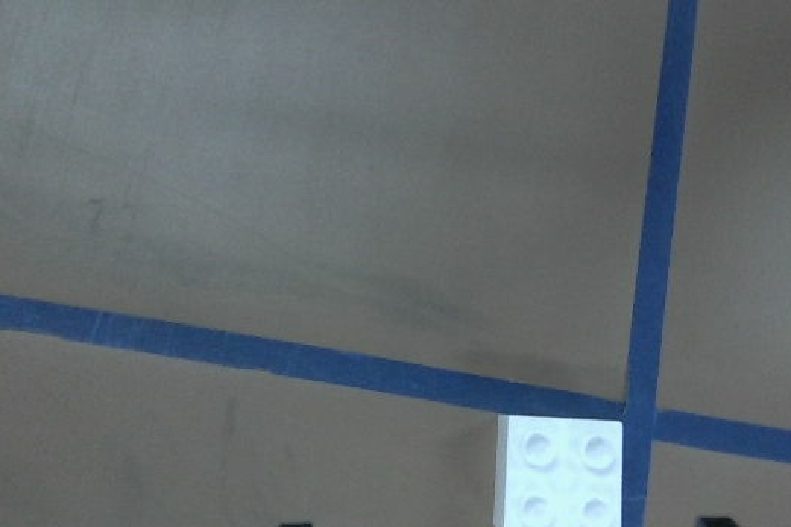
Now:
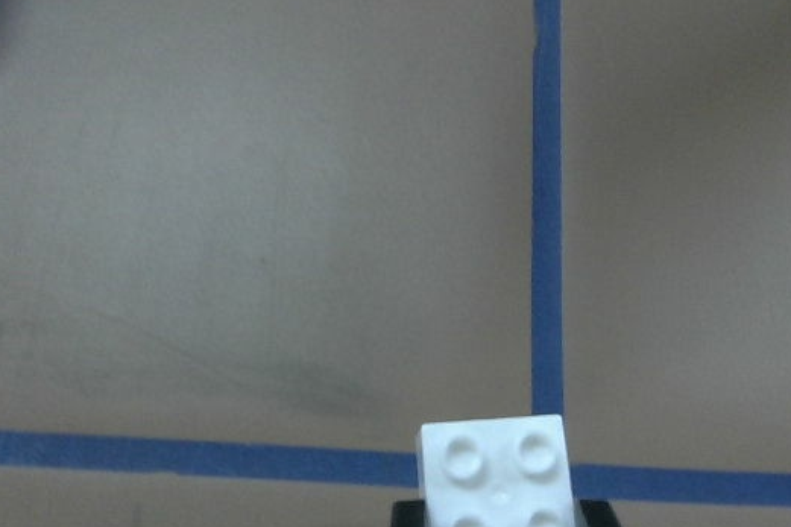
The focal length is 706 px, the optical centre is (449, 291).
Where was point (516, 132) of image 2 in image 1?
[642, 63]
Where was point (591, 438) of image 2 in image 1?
[683, 387]
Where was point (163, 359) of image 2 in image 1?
[264, 257]
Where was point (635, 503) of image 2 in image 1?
[720, 454]
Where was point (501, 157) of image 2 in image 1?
[624, 87]
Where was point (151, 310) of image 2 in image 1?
[254, 206]
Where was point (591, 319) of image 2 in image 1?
[697, 268]
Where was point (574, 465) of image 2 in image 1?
[664, 411]
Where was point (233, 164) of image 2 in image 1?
[346, 63]
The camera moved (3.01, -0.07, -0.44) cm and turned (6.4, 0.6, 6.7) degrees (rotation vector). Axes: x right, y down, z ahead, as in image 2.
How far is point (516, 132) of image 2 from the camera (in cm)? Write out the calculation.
Same point in image 1: (642, 63)
Lens distortion: small
Without the rotation = (642, 63) rotated by (-6.4, -0.6, -6.7) degrees = (606, 128)
Disparity in x = 606 − 516 = 90 px
Pixels from centre = 606 − 449 = 157 px
Depth = (focal length × move right − pixels from centre × move ahead) / disparity = (706 × 3.01 − 157 × (-0.44)) / 90 = (2125.06 − (-69.08)) / 90 = 2194.14 / 90 = 24.4 cm
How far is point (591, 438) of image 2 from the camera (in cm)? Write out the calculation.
Same point in image 1: (683, 387)
Lens distortion: small
Without the rotation = (683, 387) rotated by (-6.4, -0.6, -6.7) degrees = (694, 440)
Disparity in x = 694 − 591 = 103 px
Pixels from centre = 694 − 449 = 245 px
Depth = (focal length × move right − pixels from centre × move ahead) / disparity = (706 × 3.01 − 245 × (-0.44)) / 103 = (2125.06 − (-107.8)) / 103 = 2232.86 / 103 = 21.7 cm
